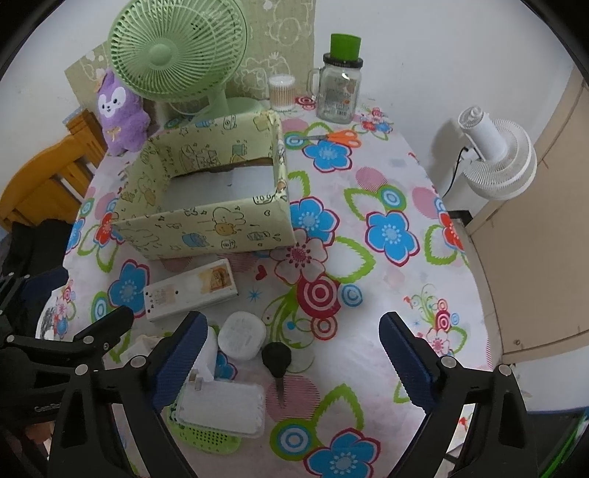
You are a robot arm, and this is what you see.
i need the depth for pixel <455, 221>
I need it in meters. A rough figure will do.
1.15m
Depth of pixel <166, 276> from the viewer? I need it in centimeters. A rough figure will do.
27cm
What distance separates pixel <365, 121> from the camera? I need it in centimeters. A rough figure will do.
41cm
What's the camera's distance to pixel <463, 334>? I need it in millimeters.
222mm
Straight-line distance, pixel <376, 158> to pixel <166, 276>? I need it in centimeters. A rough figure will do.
38cm
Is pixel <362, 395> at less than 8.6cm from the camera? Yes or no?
no
